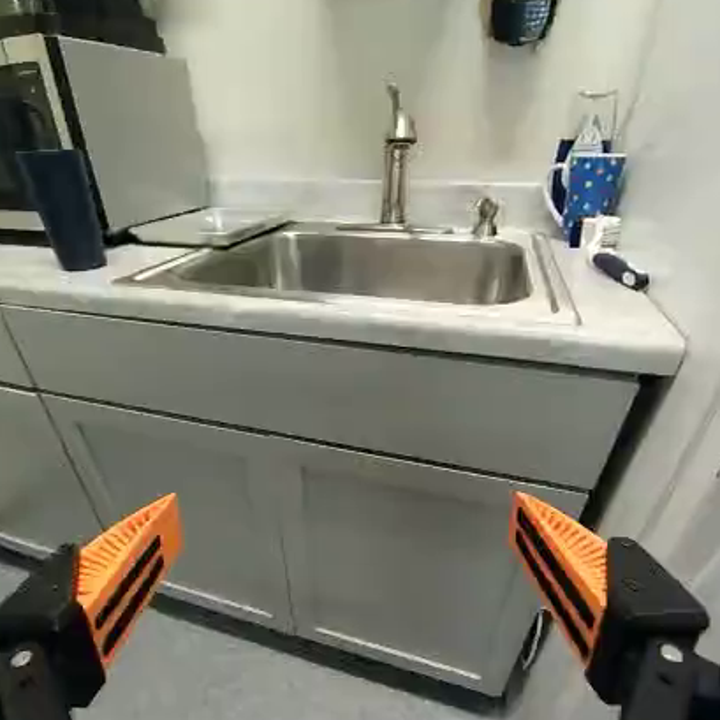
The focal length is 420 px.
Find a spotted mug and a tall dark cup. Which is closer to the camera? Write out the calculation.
Spotted mug: pixel (594, 189), depth ≈ 71.6 cm
Tall dark cup: pixel (66, 208), depth ≈ 61.3 cm
Comparison: 61.3 < 71.6
Closer: tall dark cup
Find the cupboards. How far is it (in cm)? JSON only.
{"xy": [396, 553], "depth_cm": 69.9}
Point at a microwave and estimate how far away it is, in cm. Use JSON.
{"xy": [143, 129], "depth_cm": 81.4}
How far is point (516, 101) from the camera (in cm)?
82.4
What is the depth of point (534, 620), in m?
0.700
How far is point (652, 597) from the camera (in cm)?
11.2
